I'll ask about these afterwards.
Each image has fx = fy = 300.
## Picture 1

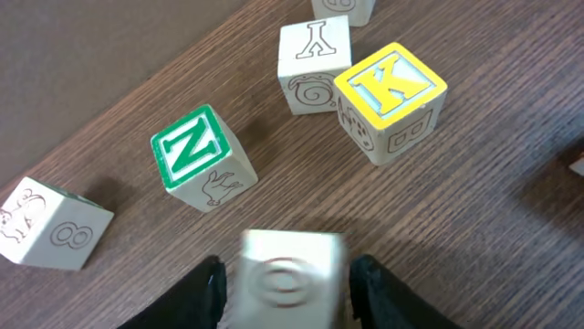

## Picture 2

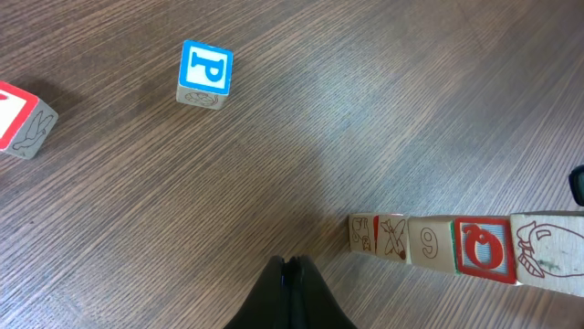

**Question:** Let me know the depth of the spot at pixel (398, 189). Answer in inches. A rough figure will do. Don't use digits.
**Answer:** Ten inches.

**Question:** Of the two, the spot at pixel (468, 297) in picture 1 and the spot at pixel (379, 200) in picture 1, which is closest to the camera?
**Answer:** The spot at pixel (468, 297) in picture 1.

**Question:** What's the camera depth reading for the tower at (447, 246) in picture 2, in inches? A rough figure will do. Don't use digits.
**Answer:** Six inches.

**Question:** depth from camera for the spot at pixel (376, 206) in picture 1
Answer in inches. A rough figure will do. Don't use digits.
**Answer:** Five inches.

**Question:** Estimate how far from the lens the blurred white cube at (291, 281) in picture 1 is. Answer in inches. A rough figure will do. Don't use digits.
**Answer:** Four inches.

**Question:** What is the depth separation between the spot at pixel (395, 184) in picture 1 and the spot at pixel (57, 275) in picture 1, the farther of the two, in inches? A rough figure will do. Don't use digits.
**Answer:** One inch.

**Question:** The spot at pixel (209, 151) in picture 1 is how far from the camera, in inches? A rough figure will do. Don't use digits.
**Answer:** Five inches.

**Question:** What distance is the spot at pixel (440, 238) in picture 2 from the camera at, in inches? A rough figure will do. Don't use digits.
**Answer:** Seven inches.

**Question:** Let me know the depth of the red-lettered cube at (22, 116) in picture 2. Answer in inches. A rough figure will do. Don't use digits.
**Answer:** Five inches.

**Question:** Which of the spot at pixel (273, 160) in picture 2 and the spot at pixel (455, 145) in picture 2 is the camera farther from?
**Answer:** The spot at pixel (455, 145) in picture 2.

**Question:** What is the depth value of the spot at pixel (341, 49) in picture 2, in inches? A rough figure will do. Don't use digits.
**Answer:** Ten inches.

